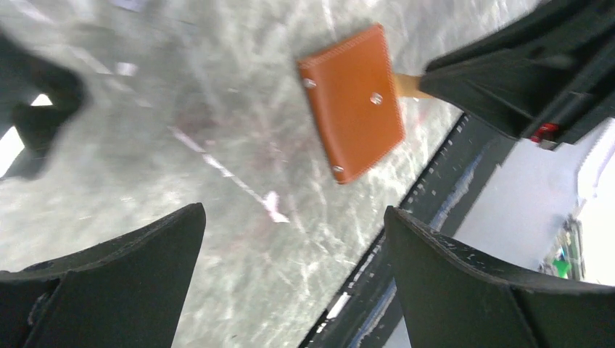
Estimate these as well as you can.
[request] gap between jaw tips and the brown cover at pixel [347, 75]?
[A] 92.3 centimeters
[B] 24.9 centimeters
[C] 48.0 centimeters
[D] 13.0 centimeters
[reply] [D] 13.0 centimeters
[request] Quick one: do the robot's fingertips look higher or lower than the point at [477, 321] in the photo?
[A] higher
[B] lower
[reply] [A] higher
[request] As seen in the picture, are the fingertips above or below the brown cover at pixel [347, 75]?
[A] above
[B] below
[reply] [B] below
